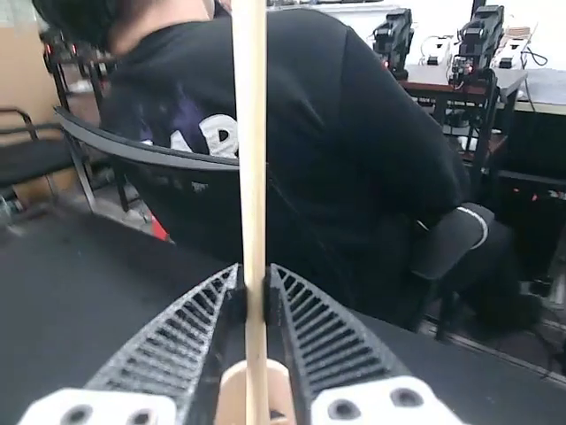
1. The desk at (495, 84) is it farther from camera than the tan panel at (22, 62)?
nope
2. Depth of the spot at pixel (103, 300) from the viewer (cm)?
around 42.2 centimeters
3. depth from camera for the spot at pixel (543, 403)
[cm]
around 30.9 centimeters
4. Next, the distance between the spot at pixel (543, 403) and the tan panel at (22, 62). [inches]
around 90.2 inches
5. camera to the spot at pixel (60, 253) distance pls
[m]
around 0.493 meters
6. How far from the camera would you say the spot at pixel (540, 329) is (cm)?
around 115.3 centimeters
